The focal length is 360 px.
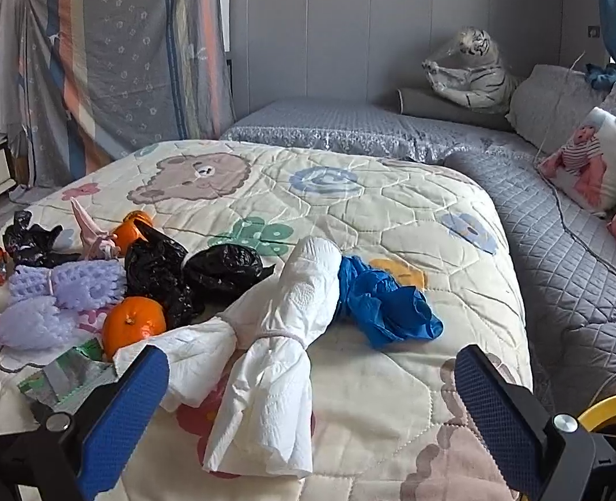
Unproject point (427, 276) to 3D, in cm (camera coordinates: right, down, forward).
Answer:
(11.0, 2.4, 31.3)

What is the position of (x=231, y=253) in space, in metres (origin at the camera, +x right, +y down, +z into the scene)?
(-0.063, 0.002, 0.288)

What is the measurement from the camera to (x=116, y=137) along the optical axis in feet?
6.303

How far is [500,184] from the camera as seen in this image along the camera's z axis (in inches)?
36.00

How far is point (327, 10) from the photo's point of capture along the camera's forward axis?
1.878m

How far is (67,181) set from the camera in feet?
6.913

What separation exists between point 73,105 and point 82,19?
0.591 meters

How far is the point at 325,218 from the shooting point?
424 mm

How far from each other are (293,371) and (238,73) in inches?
94.50

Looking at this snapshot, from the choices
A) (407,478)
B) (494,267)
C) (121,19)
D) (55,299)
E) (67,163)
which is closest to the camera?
(407,478)

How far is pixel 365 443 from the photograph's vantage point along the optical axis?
17.6 centimetres

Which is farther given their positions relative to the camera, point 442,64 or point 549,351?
point 442,64

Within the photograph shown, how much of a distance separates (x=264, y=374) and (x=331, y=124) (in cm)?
141.6

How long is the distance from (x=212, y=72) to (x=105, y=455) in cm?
202.5

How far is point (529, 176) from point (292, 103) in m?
1.412

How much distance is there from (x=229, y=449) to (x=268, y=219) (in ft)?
1.004

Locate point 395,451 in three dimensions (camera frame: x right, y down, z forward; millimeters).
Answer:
(48, 112, 170)

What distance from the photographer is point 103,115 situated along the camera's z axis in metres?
1.858

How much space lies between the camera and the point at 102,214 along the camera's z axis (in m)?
0.444

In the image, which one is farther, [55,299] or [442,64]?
[442,64]

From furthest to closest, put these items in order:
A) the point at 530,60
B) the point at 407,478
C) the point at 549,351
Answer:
the point at 530,60 → the point at 549,351 → the point at 407,478

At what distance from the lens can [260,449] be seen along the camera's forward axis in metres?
0.136

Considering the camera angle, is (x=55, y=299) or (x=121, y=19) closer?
(x=55, y=299)
